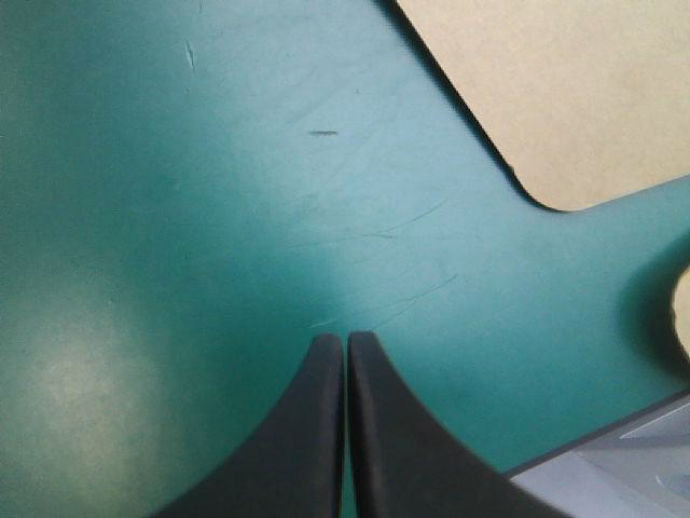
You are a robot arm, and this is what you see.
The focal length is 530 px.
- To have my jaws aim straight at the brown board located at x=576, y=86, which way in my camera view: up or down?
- up
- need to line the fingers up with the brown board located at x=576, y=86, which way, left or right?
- right
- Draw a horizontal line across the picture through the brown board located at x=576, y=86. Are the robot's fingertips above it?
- no
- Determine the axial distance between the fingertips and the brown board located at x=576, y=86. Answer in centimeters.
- 9.4 cm
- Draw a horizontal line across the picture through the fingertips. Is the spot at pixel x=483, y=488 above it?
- no
